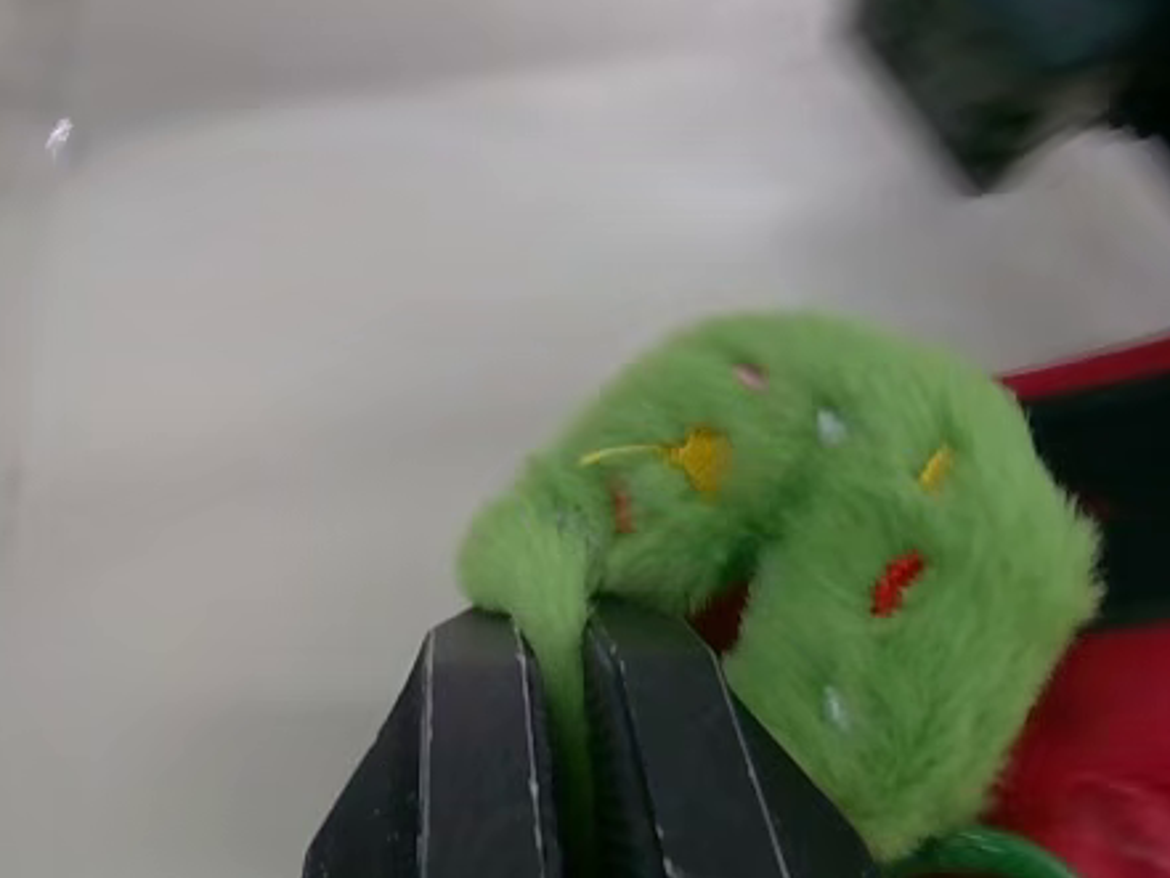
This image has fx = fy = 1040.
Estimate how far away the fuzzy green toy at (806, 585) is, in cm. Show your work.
True size ~ 5.1 cm
Edges: (460, 553), (1094, 613)
Size in pixels = sqrt((1094 - 460)**2 + (613 - 553)**2) = 637 px
Distance = focal length * true size / size in pixels = 1040 * 5.1 / 637 = 8.3 cm
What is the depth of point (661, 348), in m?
0.10
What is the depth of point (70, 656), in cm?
12.5
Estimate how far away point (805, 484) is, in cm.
8.8
